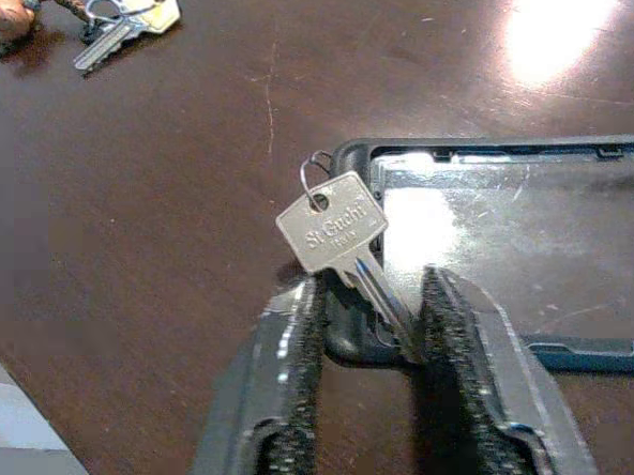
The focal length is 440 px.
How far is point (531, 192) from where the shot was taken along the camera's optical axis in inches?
5.13

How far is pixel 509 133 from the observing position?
0.144 meters

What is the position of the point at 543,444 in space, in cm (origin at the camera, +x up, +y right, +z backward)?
(-3.0, 3.3, -6.3)

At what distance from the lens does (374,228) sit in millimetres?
109

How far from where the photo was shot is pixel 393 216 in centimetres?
13.3

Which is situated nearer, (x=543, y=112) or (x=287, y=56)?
(x=543, y=112)

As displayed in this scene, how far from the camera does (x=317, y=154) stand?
150mm

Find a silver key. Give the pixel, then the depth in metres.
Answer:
(338, 236), 0.109 metres

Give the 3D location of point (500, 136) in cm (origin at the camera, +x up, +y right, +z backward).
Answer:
(3.4, 6.1, -14.4)

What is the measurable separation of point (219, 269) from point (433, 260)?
0.064m

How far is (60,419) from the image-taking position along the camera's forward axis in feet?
0.395

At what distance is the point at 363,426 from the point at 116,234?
0.334 feet

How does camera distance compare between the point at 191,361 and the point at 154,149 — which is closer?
the point at 191,361

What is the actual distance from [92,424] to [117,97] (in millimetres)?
134

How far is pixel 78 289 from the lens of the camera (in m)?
0.141

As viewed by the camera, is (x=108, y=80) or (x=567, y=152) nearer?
(x=567, y=152)

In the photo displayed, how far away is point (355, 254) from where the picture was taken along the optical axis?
0.356 feet

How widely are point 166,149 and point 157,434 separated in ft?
0.332
